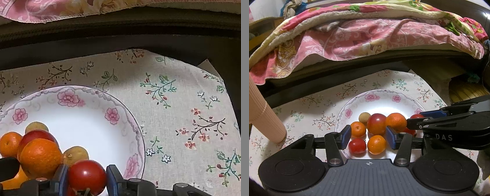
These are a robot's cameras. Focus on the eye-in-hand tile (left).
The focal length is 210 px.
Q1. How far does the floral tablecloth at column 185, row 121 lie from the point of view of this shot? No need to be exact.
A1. 24 centimeters.

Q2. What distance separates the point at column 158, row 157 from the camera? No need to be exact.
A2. 21 centimeters.

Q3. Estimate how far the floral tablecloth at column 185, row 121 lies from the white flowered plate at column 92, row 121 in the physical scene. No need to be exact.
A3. 10 centimeters.

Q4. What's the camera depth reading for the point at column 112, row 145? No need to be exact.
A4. 22 centimeters.

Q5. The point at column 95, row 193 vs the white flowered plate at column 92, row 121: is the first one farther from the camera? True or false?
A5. False.

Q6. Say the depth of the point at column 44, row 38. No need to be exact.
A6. 30 centimeters.

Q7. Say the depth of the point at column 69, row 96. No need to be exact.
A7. 25 centimeters.

